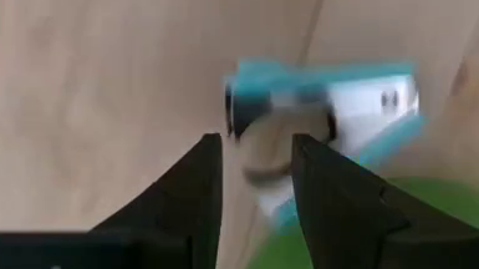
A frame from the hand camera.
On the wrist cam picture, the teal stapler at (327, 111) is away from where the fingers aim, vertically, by 0.8 cm up.
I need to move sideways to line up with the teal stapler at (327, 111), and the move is 2.0 cm right.
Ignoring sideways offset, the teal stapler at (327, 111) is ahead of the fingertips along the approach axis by 1.1 cm.
